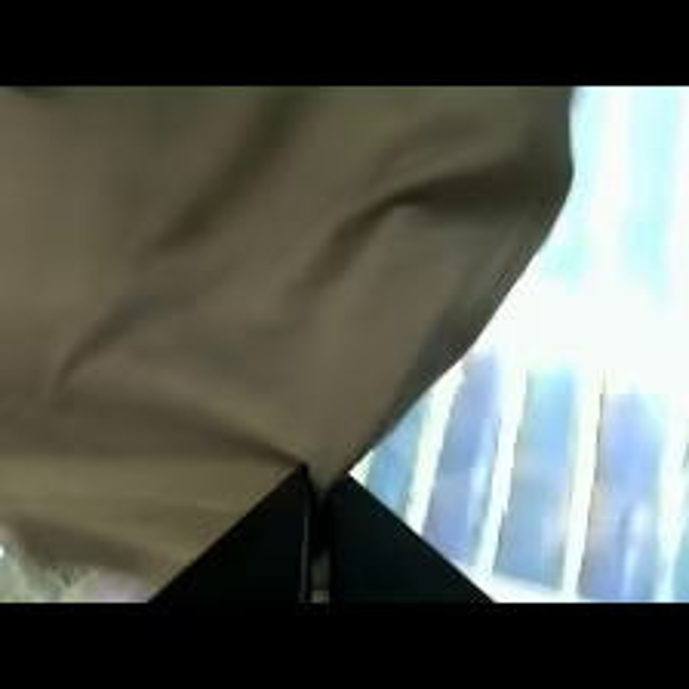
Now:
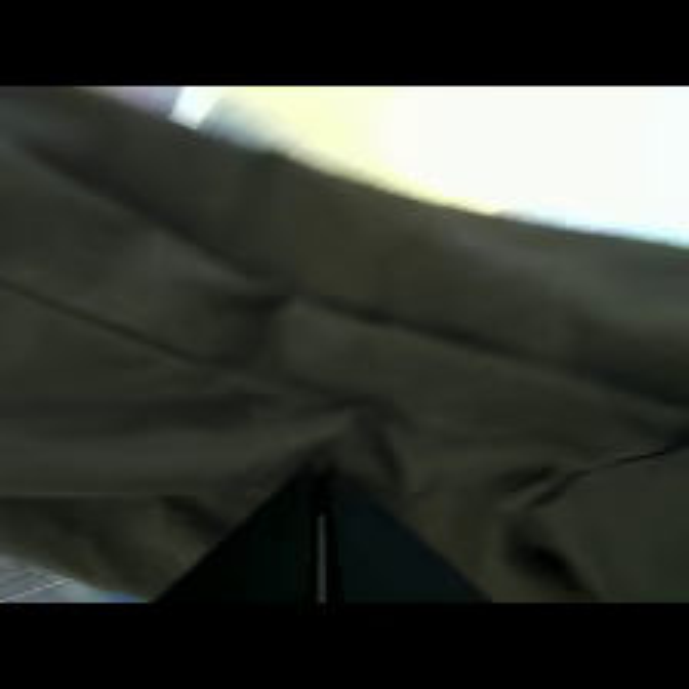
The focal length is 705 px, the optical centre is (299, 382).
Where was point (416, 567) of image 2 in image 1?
on the gripper
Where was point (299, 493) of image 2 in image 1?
on the gripper
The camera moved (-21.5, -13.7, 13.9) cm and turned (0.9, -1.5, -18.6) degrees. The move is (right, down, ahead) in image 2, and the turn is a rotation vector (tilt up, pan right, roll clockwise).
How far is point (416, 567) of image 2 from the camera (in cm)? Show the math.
In image 1: it moves with the camera, so can't triangulate
Depth ≈ 11.4 cm
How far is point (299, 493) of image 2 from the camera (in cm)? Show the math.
In image 1: it moves with the camera, so can't triangulate
Depth ≈ 14.7 cm
